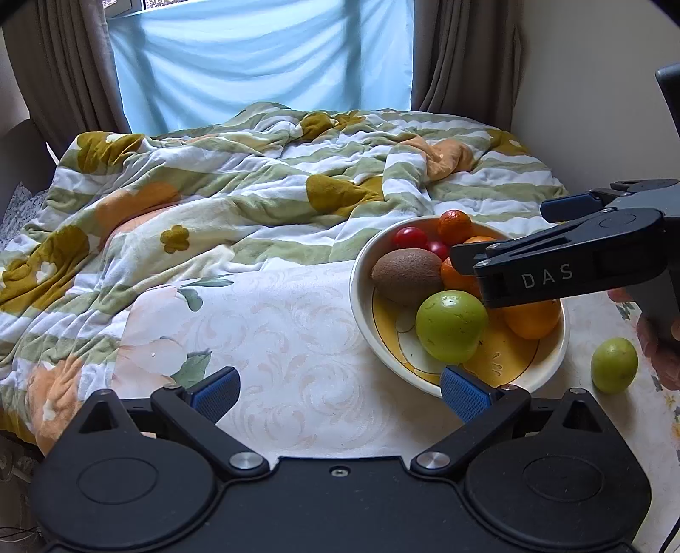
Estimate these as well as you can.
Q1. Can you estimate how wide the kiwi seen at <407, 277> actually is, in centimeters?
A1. About 5.8 centimeters.

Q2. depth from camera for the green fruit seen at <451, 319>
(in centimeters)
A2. It's roughly 20.9 centimeters from the lens.

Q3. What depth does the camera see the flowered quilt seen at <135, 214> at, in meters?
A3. Around 0.649 meters.

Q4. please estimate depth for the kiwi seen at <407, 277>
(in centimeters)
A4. Around 25.2 centimeters.

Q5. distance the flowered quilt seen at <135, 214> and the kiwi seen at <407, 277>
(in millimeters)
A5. Around 712 millimeters, point to point.

